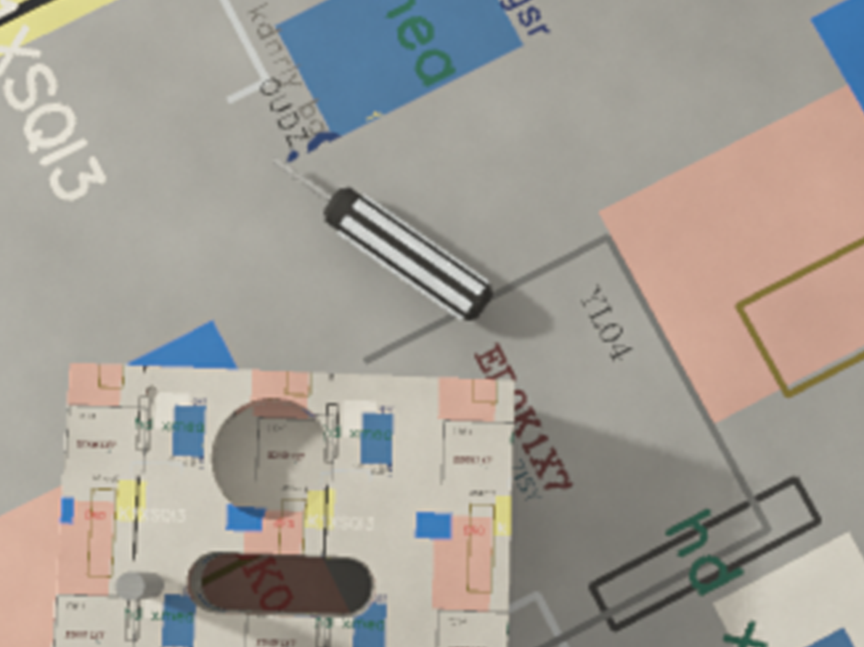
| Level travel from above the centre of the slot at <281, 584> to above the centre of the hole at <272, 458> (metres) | 0.048 |
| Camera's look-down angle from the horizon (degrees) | 80 |
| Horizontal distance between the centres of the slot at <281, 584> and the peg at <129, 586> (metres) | 0.049 |
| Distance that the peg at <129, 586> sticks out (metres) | 0.056 |
